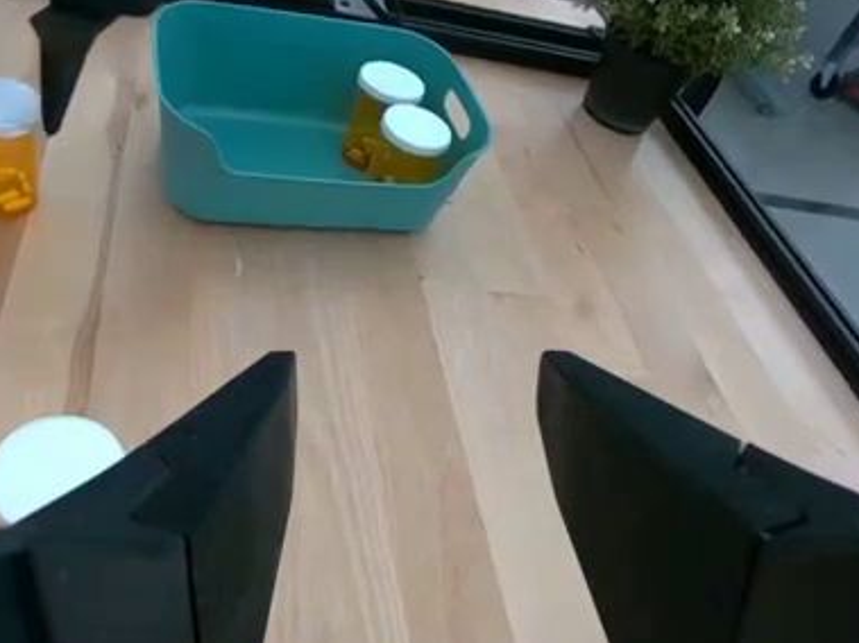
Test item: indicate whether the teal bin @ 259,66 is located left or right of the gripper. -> left
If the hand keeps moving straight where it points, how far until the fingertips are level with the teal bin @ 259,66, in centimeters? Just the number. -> 42.3
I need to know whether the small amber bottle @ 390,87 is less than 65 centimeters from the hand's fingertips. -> Yes
